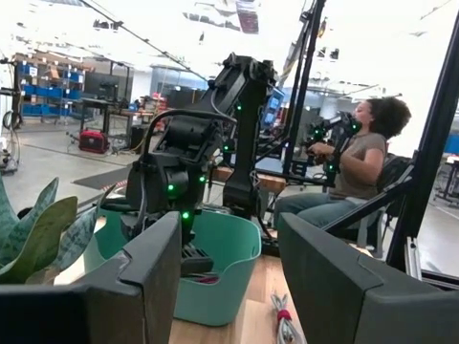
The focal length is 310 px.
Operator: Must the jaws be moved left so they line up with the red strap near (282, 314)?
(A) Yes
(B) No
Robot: (B) No
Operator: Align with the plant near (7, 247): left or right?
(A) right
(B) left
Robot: (B) left
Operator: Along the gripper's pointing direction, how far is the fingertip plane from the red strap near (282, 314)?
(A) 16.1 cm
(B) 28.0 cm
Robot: (B) 28.0 cm
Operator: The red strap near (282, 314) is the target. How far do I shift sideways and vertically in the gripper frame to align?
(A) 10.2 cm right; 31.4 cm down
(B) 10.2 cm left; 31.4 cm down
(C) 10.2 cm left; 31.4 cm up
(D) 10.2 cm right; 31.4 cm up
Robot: (A) 10.2 cm right; 31.4 cm down
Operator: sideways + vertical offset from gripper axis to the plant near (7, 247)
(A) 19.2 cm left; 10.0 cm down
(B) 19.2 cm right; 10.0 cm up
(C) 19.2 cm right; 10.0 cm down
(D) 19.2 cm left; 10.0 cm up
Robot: (A) 19.2 cm left; 10.0 cm down
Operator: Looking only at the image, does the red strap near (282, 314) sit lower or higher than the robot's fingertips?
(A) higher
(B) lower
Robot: (B) lower
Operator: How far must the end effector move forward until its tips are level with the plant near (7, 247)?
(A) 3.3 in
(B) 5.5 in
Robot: (B) 5.5 in
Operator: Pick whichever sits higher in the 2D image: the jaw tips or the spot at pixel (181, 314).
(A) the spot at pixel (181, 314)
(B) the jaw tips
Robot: (B) the jaw tips
